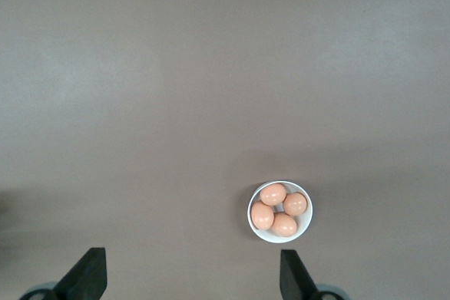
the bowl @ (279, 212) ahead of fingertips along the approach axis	14.8 in.
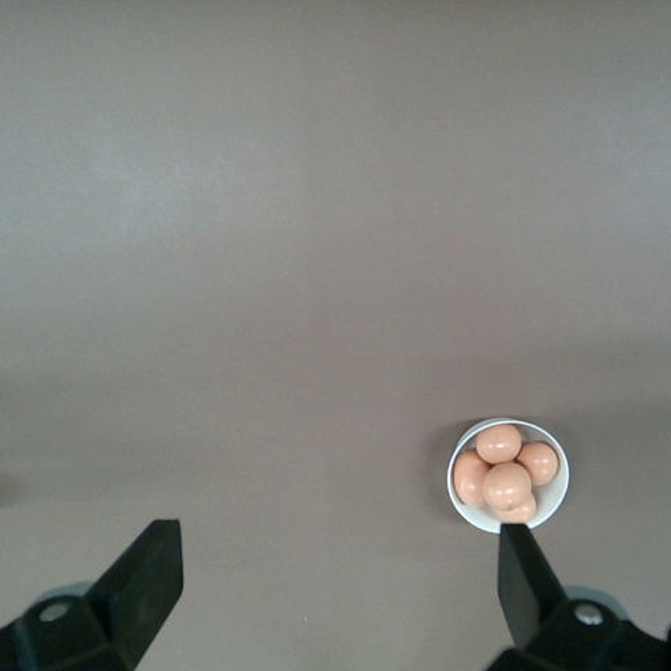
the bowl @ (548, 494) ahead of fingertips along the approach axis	13.9 in.
